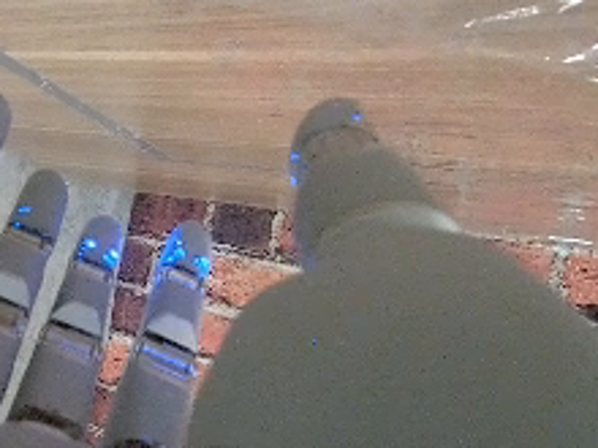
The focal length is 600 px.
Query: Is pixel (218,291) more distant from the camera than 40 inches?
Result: nope
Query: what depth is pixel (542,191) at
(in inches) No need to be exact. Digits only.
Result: 20
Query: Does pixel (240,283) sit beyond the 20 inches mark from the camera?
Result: yep
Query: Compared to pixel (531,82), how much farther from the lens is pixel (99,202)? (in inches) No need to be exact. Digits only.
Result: 21
